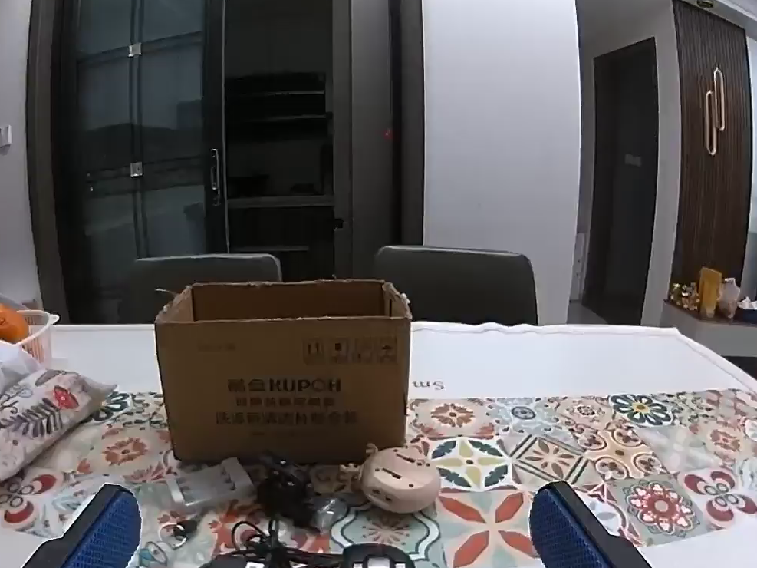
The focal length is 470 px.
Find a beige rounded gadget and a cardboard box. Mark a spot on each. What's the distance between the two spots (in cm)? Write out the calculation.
Beige rounded gadget: pixel (396, 479), depth: about 38.1 cm
Cardboard box: pixel (297, 371), depth: about 41.1 cm
Offset in the image plane: about 12.1 cm
Depth offset = 41.1 - 38.1 = 3.0 cm
Distance = sqrt(offset in the image plane^2 + depth offset^2) = sqrt(12.1^2 + 3.0^2) = 12.5 cm
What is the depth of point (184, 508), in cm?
38.1
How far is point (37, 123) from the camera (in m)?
1.473
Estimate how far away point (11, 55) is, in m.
1.344
